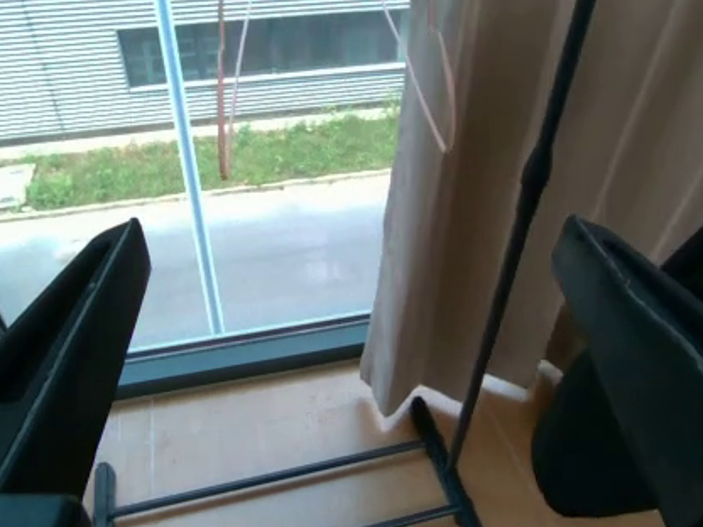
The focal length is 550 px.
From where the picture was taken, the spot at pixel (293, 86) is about 107.2 cm away.
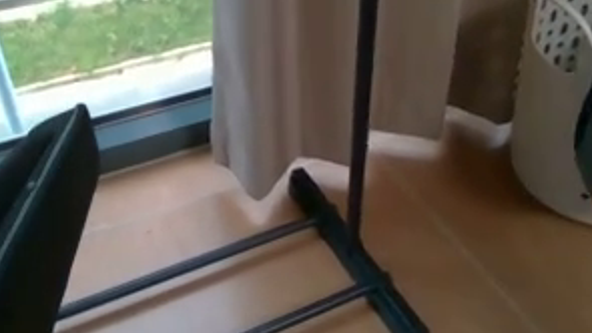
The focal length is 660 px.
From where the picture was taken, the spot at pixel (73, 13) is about 115.8 cm away.
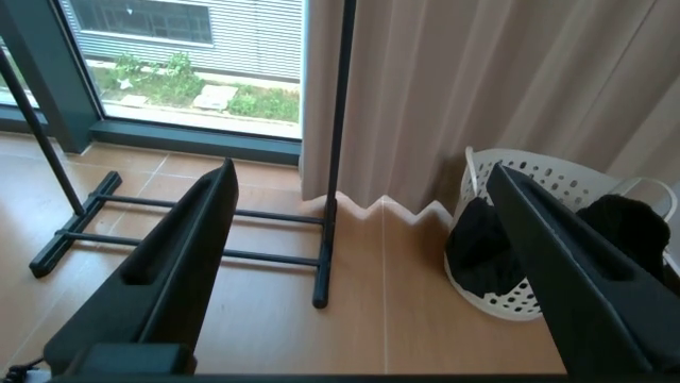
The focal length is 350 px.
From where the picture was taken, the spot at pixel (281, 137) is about 136.6 cm away.
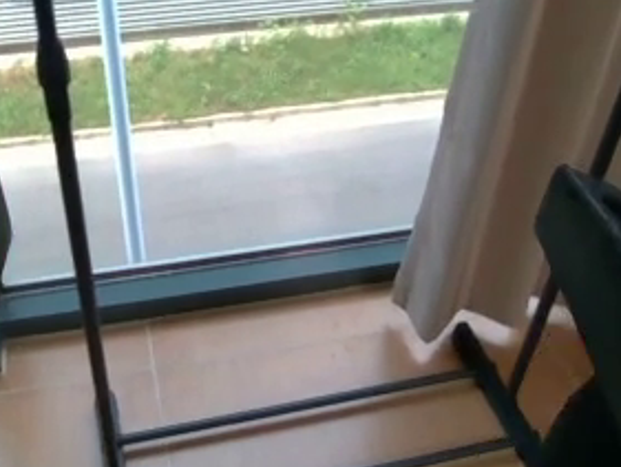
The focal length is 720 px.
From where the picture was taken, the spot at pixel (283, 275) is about 161.2 cm away.
